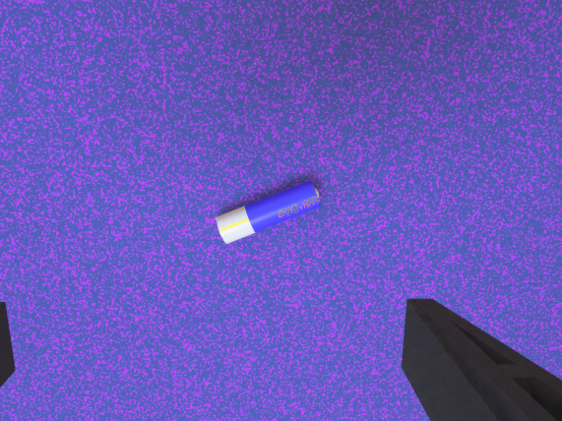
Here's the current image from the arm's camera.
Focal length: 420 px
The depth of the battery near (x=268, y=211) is 19.9 centimetres.
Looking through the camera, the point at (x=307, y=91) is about 20.2 centimetres away.
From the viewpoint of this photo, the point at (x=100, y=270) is 21.4 centimetres away.
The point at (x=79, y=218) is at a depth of 20.7 centimetres.
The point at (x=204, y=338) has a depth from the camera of 22.7 centimetres.
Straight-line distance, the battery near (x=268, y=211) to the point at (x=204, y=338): 8.2 centimetres.
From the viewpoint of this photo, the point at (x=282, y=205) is 19.9 centimetres away.
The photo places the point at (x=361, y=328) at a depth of 23.2 centimetres.
